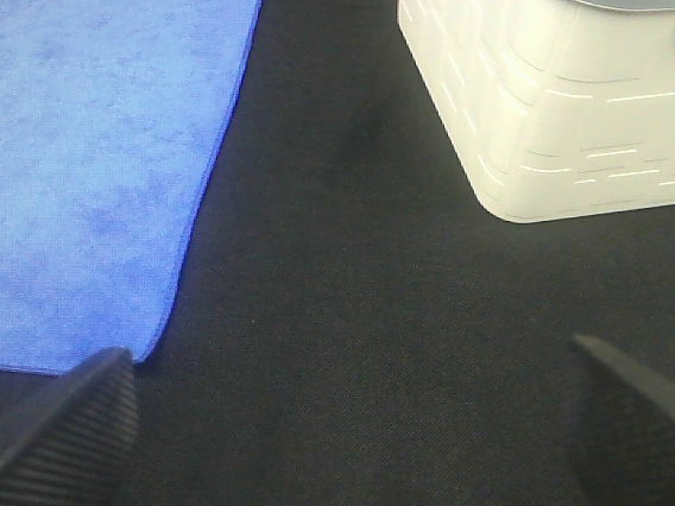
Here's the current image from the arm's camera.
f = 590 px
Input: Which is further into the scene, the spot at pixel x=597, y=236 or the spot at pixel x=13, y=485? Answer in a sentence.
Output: Depth comparison of the spot at pixel x=597, y=236 and the spot at pixel x=13, y=485: the farther is the spot at pixel x=597, y=236.
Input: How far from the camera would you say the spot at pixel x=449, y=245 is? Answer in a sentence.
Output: The depth at the spot at pixel x=449, y=245 is 43.7 cm.
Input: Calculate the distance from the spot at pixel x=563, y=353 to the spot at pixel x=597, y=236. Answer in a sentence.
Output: The real-world distance between the spot at pixel x=563, y=353 and the spot at pixel x=597, y=236 is approximately 10.7 cm.
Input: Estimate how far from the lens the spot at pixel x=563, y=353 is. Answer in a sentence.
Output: The estimated depth of the spot at pixel x=563, y=353 from the camera is 38.7 cm.
